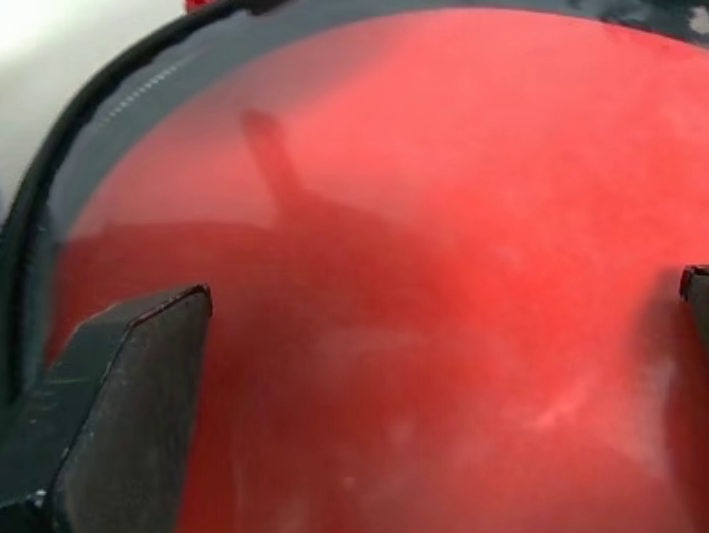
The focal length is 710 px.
distance from camera to pixel x=272, y=188 (centimetres): 12
pixel x=99, y=285 depth (centimetres): 11
real distance pixel x=272, y=188 to pixel x=573, y=171 (centimetres): 5
